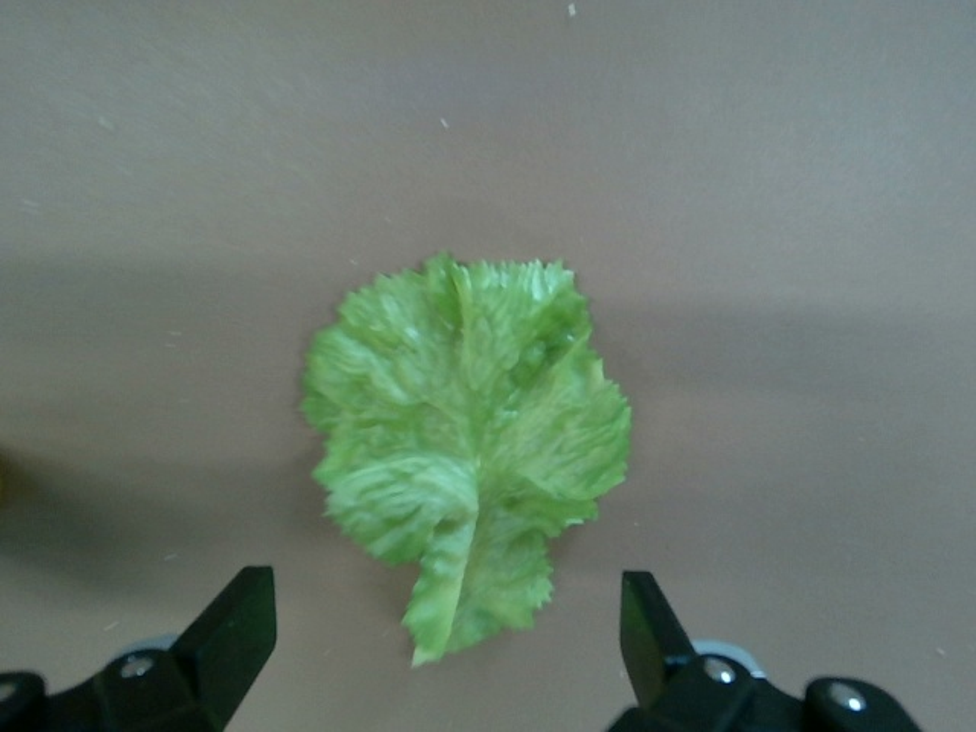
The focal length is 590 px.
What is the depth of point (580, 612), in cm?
25.2
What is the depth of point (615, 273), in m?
0.22
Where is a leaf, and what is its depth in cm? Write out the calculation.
Location: (465, 443)
Endpoints: (400, 273), (540, 608)
Size in pixels = sqrt((540 - 400)^2 + (608 - 273)^2) = 363 px
True size: about 14.5 cm
Depth = focal length * true size / size in pixels = 590 * 14.5 / 363 = 23.6 cm
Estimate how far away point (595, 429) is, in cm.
20.8
